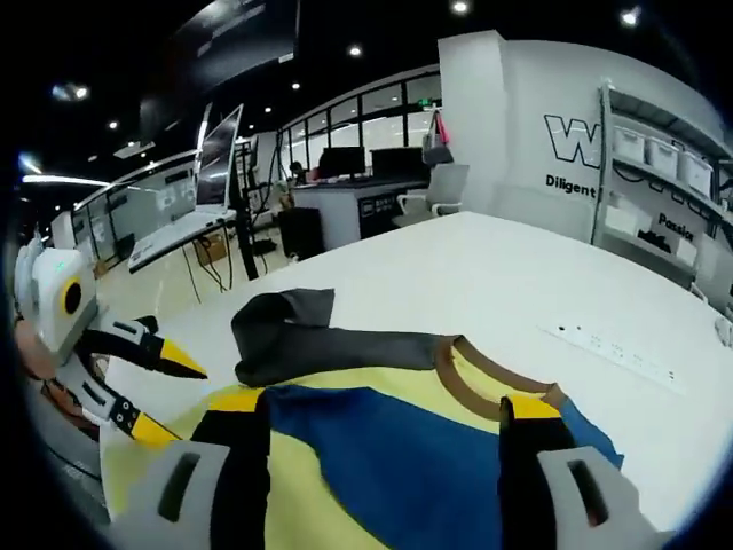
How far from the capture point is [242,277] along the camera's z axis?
220.3 centimetres

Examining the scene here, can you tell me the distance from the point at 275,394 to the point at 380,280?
264mm

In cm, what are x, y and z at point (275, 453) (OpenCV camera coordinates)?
(-8.4, 13.3, 14.6)

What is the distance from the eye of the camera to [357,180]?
7.823ft

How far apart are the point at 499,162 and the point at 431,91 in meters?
1.751

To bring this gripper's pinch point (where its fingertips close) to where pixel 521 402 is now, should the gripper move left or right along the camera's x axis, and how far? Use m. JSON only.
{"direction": "right", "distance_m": 0.057}

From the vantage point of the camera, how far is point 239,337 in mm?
273

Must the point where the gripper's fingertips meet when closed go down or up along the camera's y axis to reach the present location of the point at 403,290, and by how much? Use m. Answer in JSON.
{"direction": "up", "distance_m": 0.049}

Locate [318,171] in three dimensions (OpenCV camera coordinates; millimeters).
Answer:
(-728, -1362, 2565)

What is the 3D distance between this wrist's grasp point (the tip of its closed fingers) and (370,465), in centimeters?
7.5

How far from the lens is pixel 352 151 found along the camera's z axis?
251.9 cm

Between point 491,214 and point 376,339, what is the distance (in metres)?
0.866

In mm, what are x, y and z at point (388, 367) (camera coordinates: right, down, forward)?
(8, 79, 229)

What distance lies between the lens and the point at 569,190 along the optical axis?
1619mm

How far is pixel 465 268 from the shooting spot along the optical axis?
436 millimetres

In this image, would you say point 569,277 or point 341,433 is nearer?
point 341,433

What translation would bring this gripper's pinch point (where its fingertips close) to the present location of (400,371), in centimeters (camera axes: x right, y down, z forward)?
(0.8, 2.7, 9.7)

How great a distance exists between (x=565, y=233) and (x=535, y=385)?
2.740 feet

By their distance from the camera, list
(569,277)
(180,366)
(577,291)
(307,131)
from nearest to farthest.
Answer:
(180,366), (577,291), (569,277), (307,131)

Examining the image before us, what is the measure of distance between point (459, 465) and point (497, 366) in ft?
0.385

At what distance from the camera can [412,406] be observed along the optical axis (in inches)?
7.36

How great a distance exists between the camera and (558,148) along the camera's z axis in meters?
1.524

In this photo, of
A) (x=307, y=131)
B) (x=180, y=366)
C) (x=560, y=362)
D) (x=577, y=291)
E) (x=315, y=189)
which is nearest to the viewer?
(x=180, y=366)

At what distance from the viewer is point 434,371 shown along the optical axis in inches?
8.72

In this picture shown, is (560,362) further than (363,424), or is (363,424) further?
(560,362)

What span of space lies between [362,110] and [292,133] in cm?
239.4

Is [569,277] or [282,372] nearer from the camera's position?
[282,372]
